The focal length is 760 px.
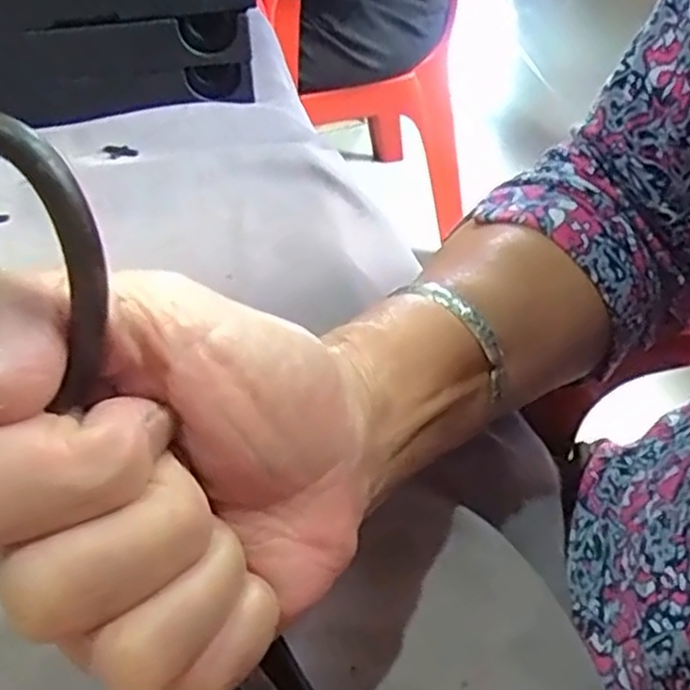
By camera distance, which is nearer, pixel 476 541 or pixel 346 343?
pixel 346 343

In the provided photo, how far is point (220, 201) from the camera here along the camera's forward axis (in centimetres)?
39.5

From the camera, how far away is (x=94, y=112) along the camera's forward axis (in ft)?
1.525

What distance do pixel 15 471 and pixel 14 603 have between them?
2.3 cm

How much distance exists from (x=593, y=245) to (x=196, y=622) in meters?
0.208

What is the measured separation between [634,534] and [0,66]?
1.375 ft

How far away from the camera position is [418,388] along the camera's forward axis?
0.222 m

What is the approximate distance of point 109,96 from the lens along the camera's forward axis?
46.2 cm

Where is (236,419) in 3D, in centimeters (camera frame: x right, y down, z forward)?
(-2.3, 1.6, 15.9)

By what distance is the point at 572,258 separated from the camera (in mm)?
283

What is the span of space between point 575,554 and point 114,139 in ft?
1.119

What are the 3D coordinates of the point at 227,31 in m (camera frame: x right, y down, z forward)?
(-0.071, -0.189, 0.455)

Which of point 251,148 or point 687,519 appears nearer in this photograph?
point 687,519

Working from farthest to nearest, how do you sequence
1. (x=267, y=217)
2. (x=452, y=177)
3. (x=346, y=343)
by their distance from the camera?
1. (x=452, y=177)
2. (x=267, y=217)
3. (x=346, y=343)

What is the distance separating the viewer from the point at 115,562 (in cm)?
14.0

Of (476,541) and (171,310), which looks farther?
(476,541)

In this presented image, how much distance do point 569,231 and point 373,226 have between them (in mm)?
152

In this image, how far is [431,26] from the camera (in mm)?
949

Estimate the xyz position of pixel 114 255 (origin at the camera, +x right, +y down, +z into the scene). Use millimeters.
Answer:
(-115, -45, 378)

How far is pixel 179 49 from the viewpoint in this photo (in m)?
0.449

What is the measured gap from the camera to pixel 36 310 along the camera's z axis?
0.137 m

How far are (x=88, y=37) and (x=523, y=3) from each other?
2.492 m

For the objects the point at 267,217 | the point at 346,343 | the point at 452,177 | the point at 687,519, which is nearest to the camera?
the point at 346,343
